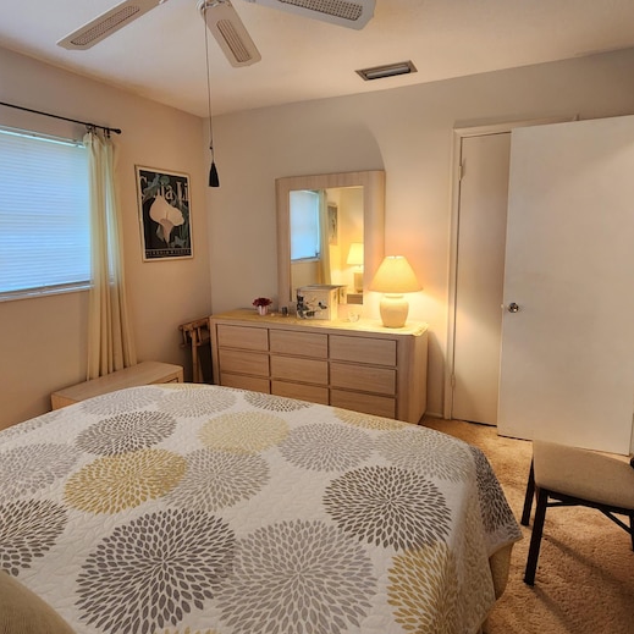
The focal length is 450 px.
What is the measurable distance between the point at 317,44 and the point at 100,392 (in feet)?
7.77

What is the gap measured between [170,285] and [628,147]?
320 centimetres

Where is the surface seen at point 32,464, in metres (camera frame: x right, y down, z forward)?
(-0.89, 0.46, 1.42)

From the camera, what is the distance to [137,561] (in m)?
1.02

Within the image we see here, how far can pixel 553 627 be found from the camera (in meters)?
1.60

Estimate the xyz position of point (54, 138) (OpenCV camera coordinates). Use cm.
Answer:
(-157, -106, 274)

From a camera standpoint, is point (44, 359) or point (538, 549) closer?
point (538, 549)

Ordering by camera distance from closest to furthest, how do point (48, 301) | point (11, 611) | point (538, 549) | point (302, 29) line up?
1. point (11, 611)
2. point (538, 549)
3. point (302, 29)
4. point (48, 301)

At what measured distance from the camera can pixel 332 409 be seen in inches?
74.3

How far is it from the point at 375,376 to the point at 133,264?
193cm

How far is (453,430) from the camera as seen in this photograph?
3.16 meters

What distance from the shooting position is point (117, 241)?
307 cm

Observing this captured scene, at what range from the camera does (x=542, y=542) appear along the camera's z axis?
80.3 inches

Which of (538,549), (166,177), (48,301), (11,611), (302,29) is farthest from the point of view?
(166,177)

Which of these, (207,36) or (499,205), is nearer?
(207,36)

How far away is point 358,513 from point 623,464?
4.58 ft

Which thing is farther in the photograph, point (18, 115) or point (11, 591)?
point (18, 115)

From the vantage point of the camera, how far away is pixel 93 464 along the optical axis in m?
1.43

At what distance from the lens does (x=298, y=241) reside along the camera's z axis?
360 cm

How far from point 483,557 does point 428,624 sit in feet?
1.61

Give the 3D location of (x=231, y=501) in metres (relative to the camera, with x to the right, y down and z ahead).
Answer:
(-0.23, 0.50, 1.23)

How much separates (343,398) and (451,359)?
32.9 inches

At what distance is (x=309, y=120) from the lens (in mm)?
3493
